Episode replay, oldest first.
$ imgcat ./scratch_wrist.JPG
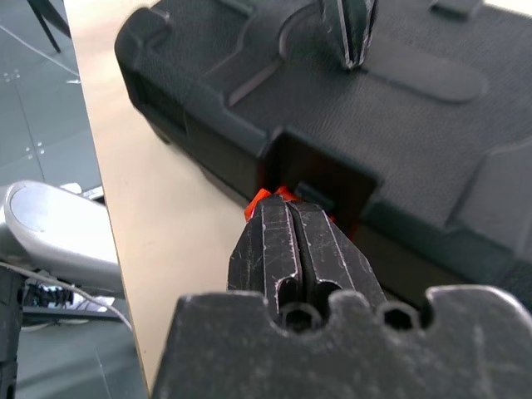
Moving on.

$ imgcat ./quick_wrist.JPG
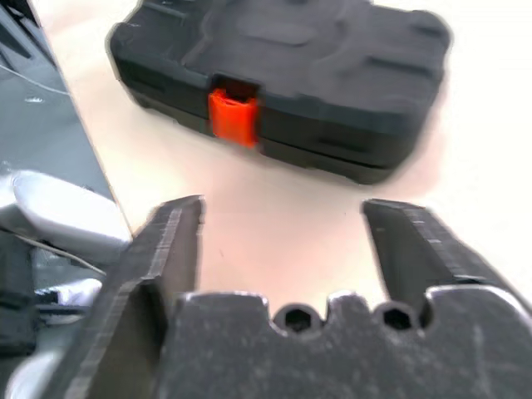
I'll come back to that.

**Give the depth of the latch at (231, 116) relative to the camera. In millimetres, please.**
About 203 mm

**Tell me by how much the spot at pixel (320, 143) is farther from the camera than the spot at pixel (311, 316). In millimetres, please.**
About 134 mm

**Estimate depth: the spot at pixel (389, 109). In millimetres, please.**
About 182 mm

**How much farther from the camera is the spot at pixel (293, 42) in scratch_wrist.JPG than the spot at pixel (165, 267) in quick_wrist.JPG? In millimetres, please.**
70 mm

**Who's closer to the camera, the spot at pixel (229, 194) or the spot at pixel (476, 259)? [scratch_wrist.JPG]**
The spot at pixel (476, 259)

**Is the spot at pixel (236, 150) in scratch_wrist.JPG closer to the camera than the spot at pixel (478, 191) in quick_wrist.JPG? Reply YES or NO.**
YES

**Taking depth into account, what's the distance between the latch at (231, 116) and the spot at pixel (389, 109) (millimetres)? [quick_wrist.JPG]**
About 91 mm

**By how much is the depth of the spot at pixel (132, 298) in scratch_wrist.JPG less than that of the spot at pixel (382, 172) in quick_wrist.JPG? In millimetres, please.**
44 mm

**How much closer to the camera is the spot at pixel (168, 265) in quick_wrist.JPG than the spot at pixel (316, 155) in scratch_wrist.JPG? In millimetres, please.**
43 mm

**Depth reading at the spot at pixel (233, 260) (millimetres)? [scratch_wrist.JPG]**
About 70 mm

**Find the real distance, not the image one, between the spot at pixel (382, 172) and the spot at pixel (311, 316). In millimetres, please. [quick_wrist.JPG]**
About 157 mm

